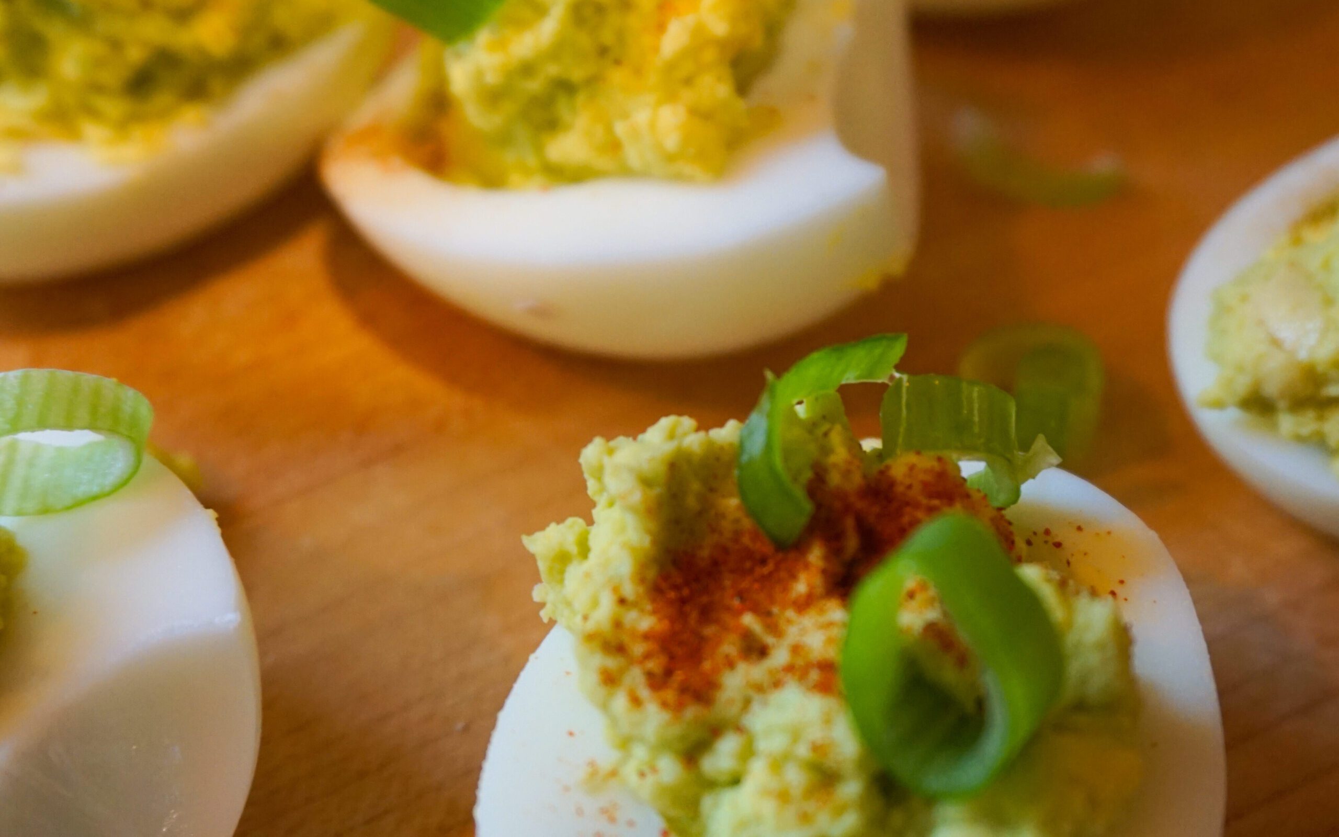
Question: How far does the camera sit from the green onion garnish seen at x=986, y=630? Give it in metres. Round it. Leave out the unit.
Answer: 0.10

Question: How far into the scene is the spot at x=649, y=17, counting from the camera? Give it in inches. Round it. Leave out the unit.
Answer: 6

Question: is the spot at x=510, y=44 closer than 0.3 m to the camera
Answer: yes

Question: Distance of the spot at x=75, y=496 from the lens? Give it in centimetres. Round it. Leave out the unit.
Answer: 13

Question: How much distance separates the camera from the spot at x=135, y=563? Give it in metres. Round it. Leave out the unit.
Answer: 0.13

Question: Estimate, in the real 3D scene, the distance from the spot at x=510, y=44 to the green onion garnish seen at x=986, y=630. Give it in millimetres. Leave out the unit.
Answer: 70

